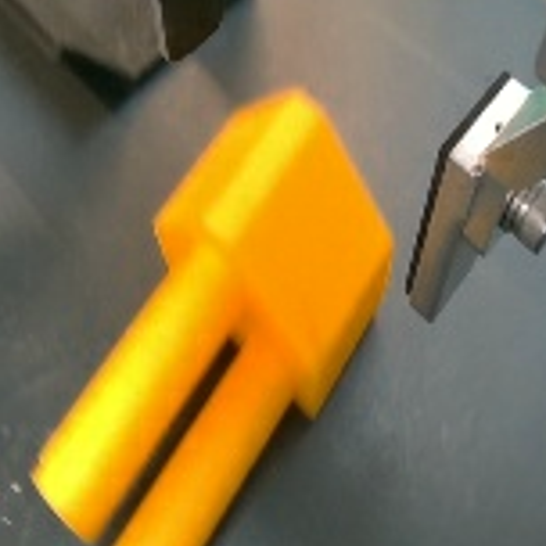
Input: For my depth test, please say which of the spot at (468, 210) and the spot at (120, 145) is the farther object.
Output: spot at (120, 145)
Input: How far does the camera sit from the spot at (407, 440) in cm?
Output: 18.1
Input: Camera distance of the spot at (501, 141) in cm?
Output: 10.7
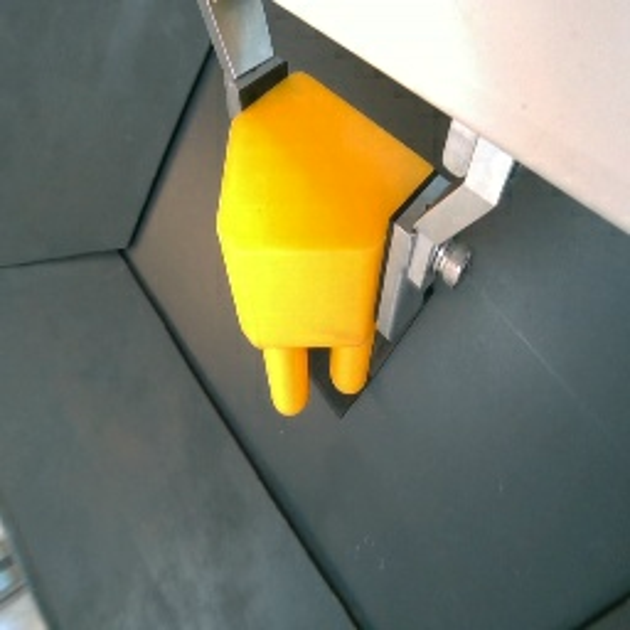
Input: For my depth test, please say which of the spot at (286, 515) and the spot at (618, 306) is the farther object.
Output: spot at (286, 515)
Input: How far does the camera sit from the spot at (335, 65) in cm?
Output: 33.5
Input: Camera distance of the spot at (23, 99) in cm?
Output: 38.3
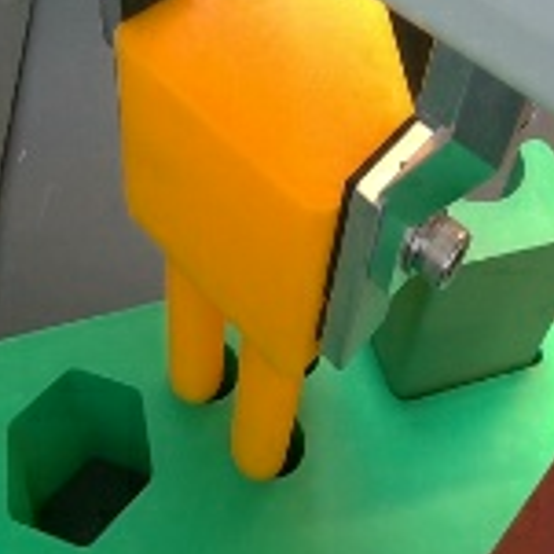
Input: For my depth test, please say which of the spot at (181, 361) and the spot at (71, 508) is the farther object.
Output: spot at (71, 508)
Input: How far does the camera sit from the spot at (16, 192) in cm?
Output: 32.6
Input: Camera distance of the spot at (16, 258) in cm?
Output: 29.9
